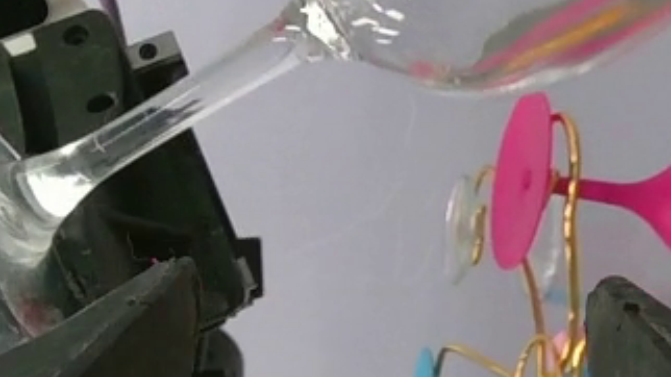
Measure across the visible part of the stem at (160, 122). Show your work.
Physical span: about 6.8 cm
Opposite edges: (25, 199), (310, 38)
Apparent span = sqrt((310 - 25)^2 + (199 - 38)^2) = 327 px
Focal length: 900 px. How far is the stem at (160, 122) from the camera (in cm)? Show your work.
Depth = focal length * physical span / apparent span = 900 * 6.8 / 327 = 18.7 cm
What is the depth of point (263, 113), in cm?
86.1
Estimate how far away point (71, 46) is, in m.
0.268
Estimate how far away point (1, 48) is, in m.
0.268
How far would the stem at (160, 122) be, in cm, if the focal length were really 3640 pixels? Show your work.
Depth = focal length * physical span / apparent span = 3640 * 6.8 / 327 = 75.7 cm
